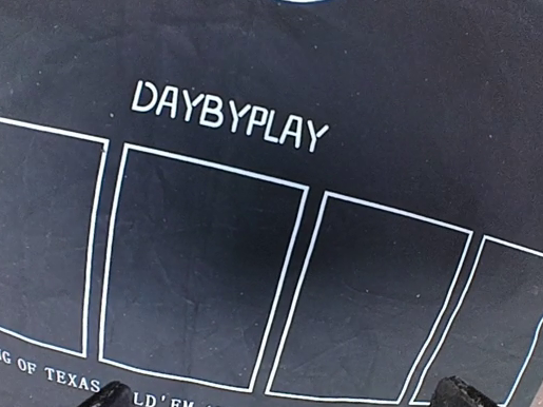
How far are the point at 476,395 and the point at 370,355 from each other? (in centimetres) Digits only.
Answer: 8.0
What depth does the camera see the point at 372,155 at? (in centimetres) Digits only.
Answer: 13.3
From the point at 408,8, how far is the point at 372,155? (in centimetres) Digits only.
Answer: 6.4
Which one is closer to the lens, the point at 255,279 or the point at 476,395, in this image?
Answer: point at 476,395
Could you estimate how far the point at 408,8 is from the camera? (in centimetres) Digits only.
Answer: 12.3
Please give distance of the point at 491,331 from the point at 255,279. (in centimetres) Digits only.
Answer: 12.7
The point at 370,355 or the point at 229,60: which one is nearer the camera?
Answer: point at 229,60
